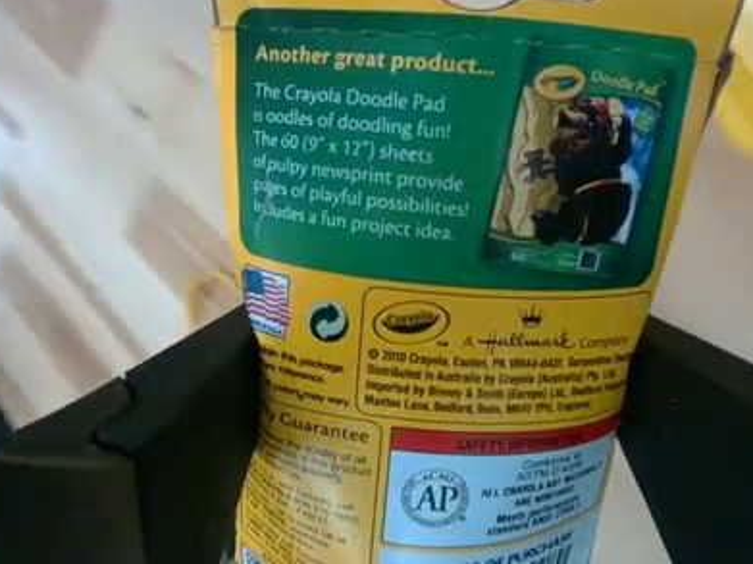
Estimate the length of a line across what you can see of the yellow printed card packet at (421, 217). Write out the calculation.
Actual size ~ 6.0 cm
Edges: (228, 217), (675, 217)
Size in pixels = 675 - 228 = 447 px
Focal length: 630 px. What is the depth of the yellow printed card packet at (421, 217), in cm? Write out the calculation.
Distance from the camera = focal length * actual size / size in pixels = 630 * 6.0 / 447 = 8.5 cm
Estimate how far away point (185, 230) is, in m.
0.285
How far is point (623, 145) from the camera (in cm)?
7.5
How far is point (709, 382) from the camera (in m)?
0.075
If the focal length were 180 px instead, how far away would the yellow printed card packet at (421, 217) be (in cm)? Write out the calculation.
Distance from the camera = focal length * actual size / size in pixels = 180 * 6.0 / 447 = 2.4 cm
